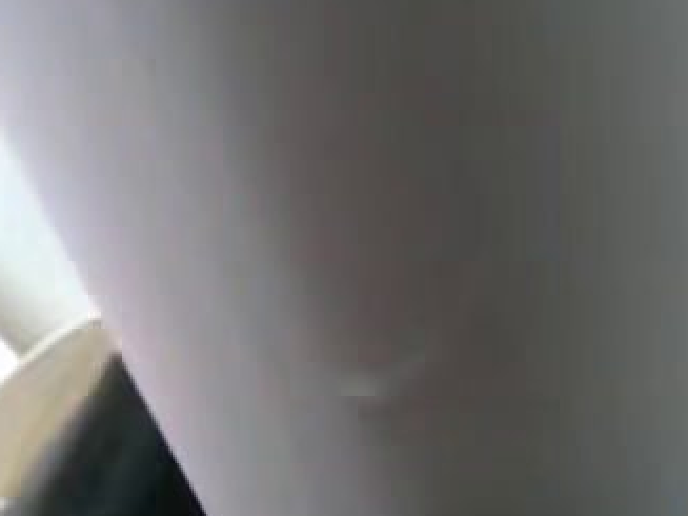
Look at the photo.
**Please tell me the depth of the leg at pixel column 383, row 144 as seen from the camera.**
4.9 cm

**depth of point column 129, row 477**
6.3 cm

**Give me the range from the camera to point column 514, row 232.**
5.2 cm

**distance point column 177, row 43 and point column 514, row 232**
2.3 cm

